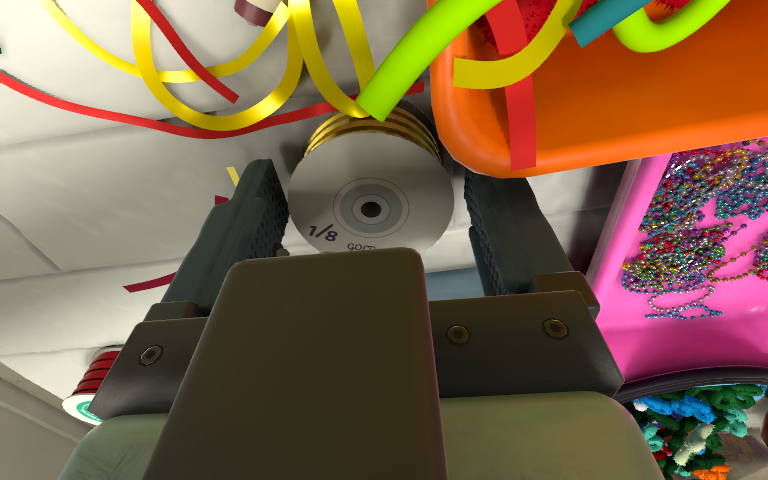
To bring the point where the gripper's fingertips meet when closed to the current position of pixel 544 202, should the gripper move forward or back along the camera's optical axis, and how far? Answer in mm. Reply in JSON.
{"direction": "forward", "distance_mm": 25}

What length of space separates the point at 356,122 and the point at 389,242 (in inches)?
1.93

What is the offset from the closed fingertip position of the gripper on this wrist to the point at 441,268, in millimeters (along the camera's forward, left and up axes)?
(56, -39, -43)

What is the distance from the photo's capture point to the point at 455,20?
6.3 cm

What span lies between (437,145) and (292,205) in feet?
0.219

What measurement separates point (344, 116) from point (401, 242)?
54 millimetres

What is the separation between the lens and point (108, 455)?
0.059m

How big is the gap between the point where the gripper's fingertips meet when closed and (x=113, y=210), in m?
0.134

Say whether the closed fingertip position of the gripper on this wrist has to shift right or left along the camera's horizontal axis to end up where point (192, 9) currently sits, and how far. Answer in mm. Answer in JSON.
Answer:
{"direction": "left", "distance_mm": 60}

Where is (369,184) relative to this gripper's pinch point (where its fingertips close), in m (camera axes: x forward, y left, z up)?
(-0.025, 0.000, -0.007)

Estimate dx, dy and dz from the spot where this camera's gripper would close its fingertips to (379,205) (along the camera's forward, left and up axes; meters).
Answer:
(-0.011, -0.003, -0.013)

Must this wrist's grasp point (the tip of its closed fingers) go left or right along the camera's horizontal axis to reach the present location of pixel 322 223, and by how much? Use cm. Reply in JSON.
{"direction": "left", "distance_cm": 1.9}

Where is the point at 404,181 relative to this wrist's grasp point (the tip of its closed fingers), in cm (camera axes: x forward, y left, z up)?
(-2.6, -1.3, -0.6)

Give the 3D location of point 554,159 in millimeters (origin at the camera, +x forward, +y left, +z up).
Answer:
(93, -43, 20)

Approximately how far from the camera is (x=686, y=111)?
91 mm

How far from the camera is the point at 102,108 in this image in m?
0.147

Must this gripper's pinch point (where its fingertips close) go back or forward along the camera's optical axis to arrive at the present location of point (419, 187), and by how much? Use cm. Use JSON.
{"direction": "back", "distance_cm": 2.4}

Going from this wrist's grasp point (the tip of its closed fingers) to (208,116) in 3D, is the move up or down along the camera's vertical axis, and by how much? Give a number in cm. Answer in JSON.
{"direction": "up", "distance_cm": 2.3}

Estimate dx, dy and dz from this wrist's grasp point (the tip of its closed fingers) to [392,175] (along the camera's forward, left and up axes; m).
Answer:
(-0.027, -0.008, -0.004)

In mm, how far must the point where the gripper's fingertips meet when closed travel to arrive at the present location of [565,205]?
99
